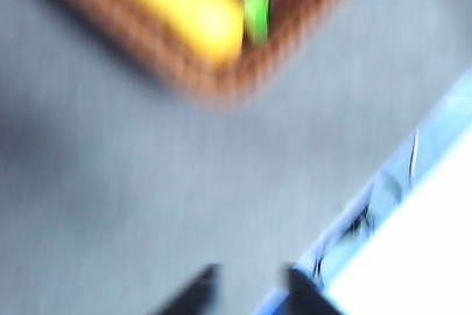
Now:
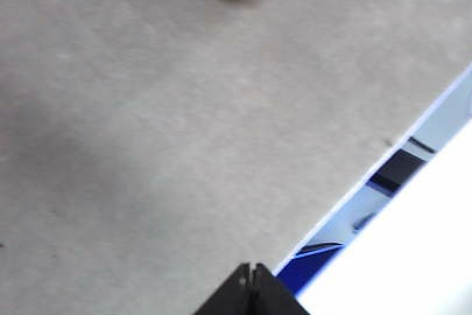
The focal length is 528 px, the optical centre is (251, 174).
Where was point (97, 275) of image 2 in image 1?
out of view
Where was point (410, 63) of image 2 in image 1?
[359, 131]
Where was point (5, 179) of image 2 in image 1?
out of view
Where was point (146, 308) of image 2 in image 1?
out of view
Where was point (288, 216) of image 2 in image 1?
[233, 308]
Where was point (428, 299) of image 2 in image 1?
out of view
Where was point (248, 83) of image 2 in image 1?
[189, 158]
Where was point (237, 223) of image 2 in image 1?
out of view
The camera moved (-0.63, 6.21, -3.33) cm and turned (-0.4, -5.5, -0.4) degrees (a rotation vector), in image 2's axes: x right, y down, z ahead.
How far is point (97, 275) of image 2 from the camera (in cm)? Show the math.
Match in image 1: out of view, so can't triangulate
Depth ≈ 38.1 cm
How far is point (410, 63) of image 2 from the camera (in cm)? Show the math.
Match in image 1: (359, 131)
Lens distortion: small
Without the rotation = (359, 131) rotated by (0.4, 5.5, 0.4) degrees = (413, 127)
Shift in y = 127 - 63 = 64 px
Pixels from centre = 127 - 174 = -47 px
Depth = (focal length · move down - pixels from centre · move ahead) / shift = (528 · 6.21 - (-47) · (-3.33)) / 64 = (3278.88 - 156.51) / 64 = 3122.37 / 64 = 48.8 cm
